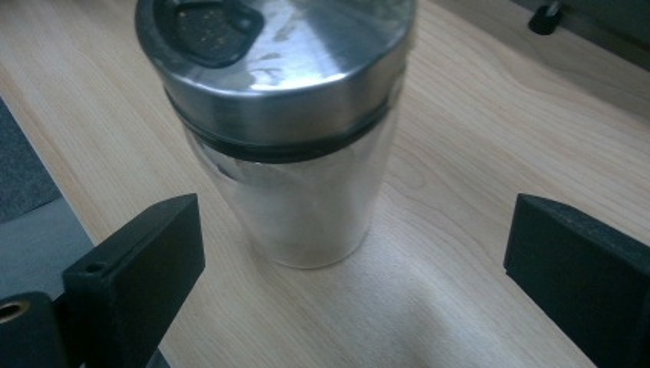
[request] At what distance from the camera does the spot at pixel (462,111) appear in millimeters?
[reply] 212 millimeters
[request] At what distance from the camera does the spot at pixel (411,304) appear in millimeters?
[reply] 165 millimeters
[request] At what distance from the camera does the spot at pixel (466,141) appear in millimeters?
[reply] 202 millimeters
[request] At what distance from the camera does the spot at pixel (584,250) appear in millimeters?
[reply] 72 millimeters
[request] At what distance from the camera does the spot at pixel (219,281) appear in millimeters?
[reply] 174 millimeters
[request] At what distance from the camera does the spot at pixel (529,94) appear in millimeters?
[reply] 214 millimeters
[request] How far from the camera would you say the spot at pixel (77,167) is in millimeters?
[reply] 193 millimeters
